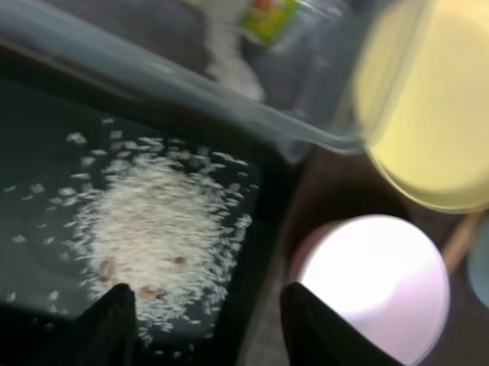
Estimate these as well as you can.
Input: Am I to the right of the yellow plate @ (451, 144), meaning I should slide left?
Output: no
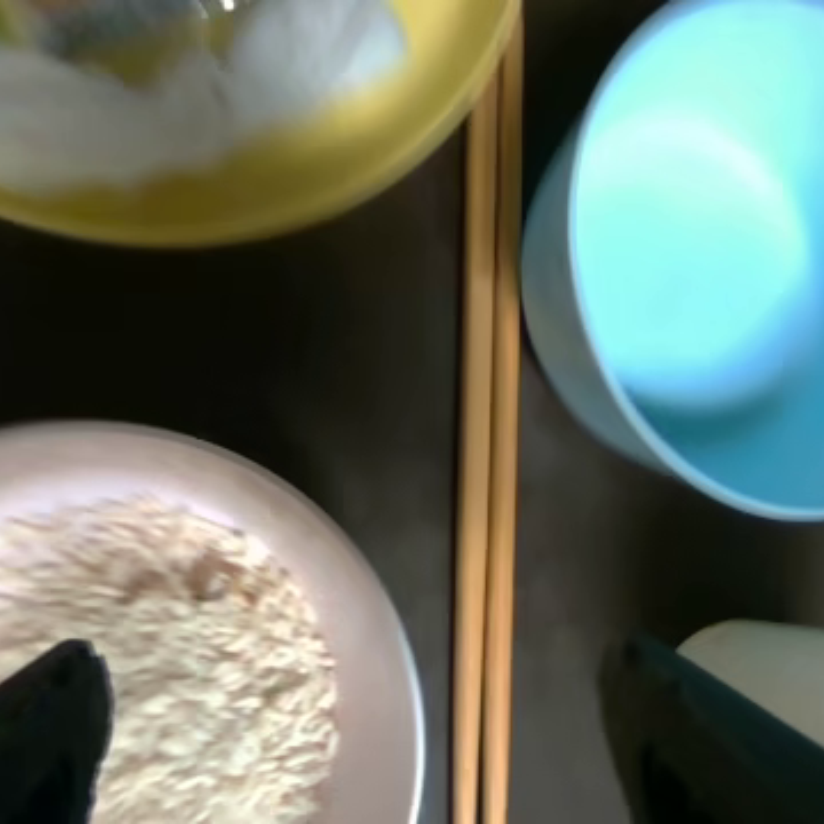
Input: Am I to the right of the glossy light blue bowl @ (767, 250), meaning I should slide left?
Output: no
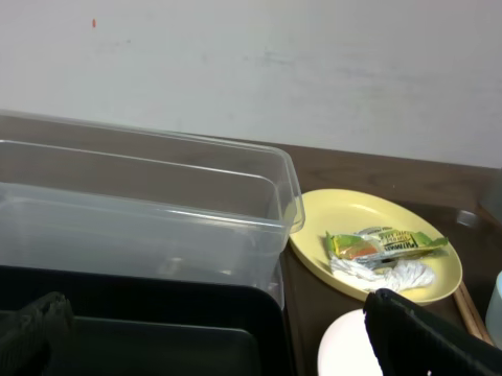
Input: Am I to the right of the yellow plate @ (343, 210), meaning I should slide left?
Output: no
